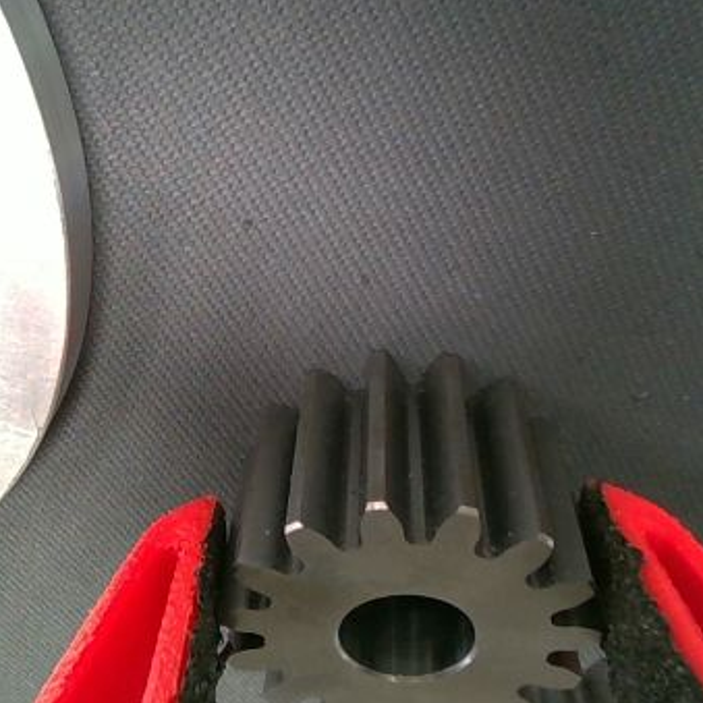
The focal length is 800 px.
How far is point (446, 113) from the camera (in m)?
0.079
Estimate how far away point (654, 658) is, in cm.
7.3
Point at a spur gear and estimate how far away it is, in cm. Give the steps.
Location: (347, 567)
Opposite edges: (234, 539), (580, 550)
Span in the image = sqrt((580 - 234)**2 + (550 - 539)**2) = 346 px
Actual span ~ 3.6 cm
Distance from the camera = focal length * actual span / span in the image = 800 * 3.6 / 346 = 8.3 cm
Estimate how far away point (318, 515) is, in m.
0.079
